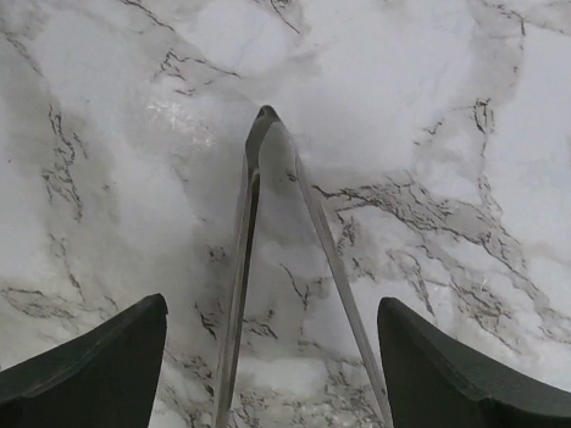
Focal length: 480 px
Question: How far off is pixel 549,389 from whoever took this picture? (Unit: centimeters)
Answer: About 7.8 cm

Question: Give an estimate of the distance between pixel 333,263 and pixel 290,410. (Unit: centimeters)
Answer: About 6.6 cm

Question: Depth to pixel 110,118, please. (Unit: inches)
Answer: About 7.2 in

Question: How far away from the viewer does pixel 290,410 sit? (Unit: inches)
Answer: About 7.9 in

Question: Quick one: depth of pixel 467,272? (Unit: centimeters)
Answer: About 19.8 cm

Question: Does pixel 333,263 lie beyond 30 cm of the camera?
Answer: Nope

